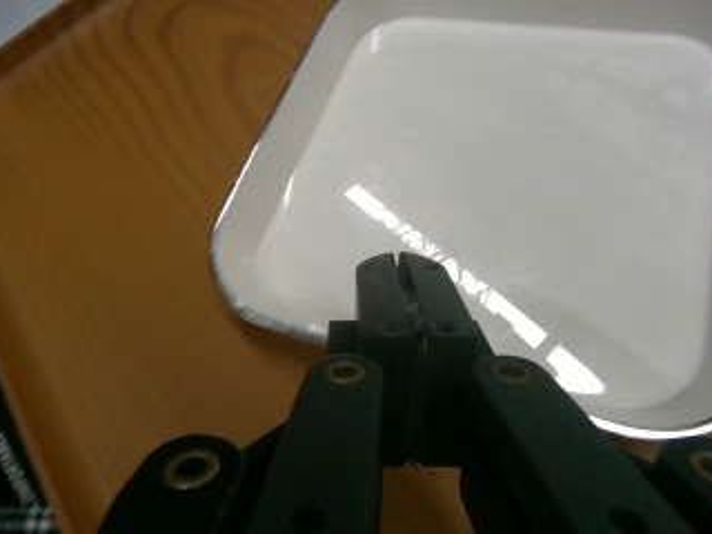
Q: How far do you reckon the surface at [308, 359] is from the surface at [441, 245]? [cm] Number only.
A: 5.5
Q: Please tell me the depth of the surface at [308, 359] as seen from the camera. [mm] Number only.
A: 148
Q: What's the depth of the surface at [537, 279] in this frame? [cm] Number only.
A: 13.2
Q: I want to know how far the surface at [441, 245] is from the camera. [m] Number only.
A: 0.154
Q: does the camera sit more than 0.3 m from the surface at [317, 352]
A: No.
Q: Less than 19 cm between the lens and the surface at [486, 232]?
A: Yes.
